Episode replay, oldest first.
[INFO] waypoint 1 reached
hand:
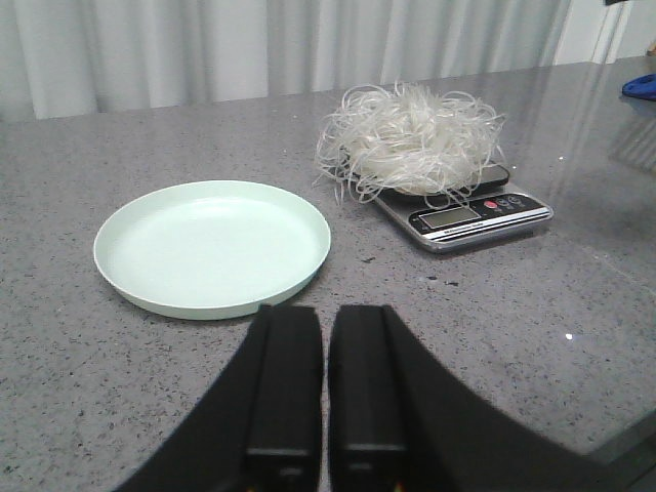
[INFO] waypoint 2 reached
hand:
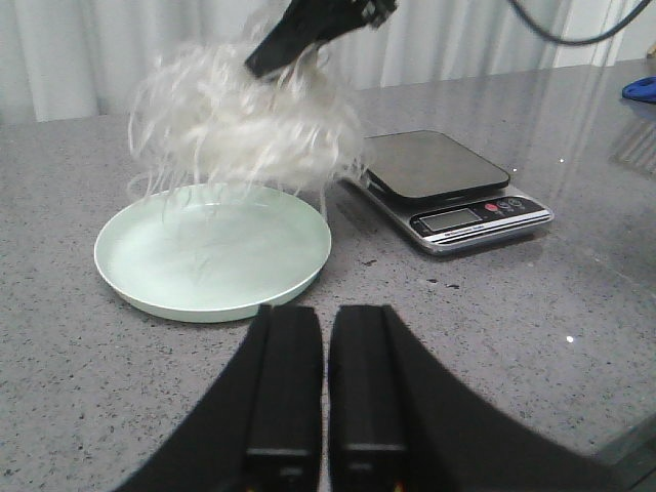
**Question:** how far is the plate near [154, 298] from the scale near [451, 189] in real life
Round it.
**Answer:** Around 28 centimetres, point to point.

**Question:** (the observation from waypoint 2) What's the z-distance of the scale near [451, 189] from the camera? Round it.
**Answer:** About 47 centimetres.

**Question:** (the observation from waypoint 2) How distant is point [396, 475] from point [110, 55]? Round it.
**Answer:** Roughly 73 centimetres in a straight line.

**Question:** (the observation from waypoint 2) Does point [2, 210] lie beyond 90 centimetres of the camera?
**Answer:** No.

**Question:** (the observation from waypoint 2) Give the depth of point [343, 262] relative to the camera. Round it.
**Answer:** The camera is 42 centimetres from point [343, 262].

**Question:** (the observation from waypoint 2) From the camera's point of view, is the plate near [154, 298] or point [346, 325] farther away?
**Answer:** The plate near [154, 298] is more distant.

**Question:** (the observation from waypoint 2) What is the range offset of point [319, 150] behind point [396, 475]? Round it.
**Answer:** It's 26 centimetres deeper.

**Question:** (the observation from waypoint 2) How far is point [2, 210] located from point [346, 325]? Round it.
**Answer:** Straight line: 46 centimetres.

